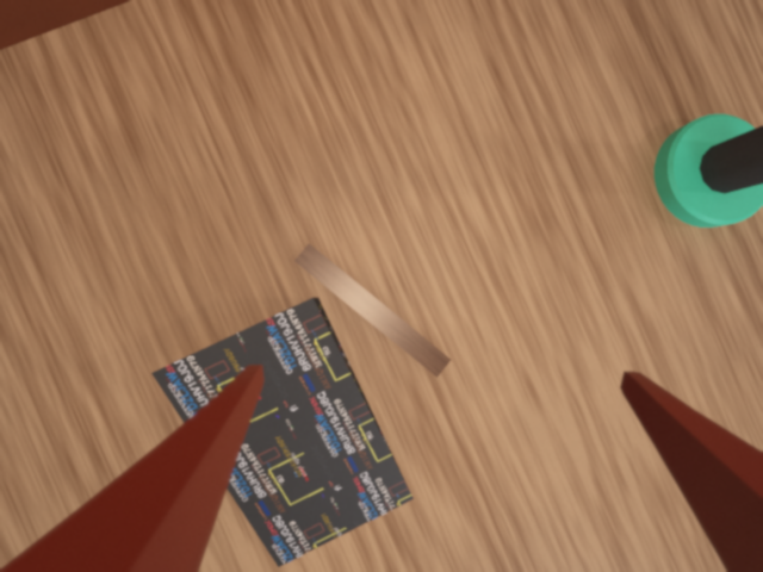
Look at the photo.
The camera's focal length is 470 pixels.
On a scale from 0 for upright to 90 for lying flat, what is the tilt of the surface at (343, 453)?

73°

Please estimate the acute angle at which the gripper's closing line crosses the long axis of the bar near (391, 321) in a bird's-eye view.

38°

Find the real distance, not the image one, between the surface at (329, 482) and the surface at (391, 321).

13.1cm

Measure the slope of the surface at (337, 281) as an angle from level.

0°

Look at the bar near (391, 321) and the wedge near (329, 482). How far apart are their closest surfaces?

1.0cm

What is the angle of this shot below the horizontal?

86°

